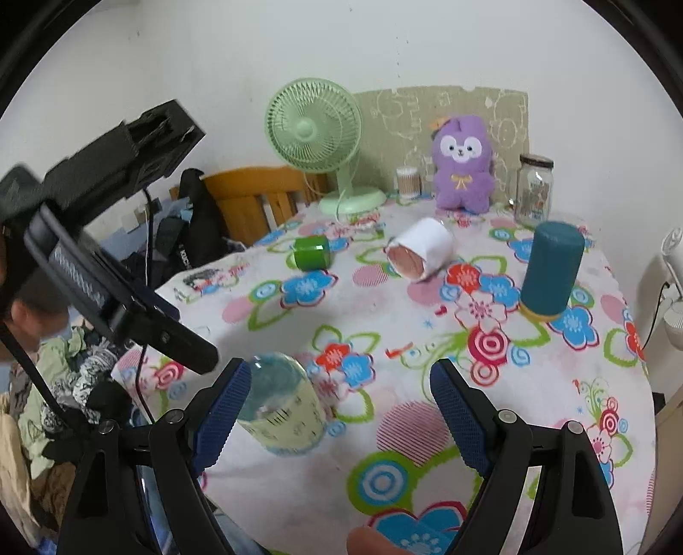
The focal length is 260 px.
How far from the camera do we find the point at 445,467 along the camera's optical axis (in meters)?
0.15

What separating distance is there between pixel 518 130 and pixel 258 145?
790 millimetres

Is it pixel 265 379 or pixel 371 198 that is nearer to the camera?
pixel 265 379

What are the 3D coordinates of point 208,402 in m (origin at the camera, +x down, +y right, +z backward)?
(0.043, -0.047, -0.077)

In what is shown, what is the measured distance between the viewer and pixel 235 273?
1.523 ft

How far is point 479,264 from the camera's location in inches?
14.06

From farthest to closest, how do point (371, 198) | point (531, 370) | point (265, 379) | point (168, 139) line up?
1. point (371, 198)
2. point (531, 370)
3. point (265, 379)
4. point (168, 139)

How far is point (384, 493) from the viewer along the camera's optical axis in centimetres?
14.5

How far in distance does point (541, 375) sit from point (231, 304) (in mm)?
420

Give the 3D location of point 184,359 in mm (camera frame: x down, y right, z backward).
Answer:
(41, -80, -112)

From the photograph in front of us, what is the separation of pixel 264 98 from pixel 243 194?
379 millimetres

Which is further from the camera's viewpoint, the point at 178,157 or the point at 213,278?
the point at 213,278

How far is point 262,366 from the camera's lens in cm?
18.5

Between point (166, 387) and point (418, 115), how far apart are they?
724 millimetres

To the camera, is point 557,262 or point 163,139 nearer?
point 163,139

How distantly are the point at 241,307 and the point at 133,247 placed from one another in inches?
44.46

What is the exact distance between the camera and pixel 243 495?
0.495ft

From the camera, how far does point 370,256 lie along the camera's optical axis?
1.387ft

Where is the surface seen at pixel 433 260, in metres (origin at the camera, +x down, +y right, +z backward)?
(-0.023, 0.118, -0.325)

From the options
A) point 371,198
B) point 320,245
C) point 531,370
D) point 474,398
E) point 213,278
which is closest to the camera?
point 474,398

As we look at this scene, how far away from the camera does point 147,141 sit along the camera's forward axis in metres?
0.09

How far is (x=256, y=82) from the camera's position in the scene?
65.5 centimetres

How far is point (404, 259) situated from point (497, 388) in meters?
0.20
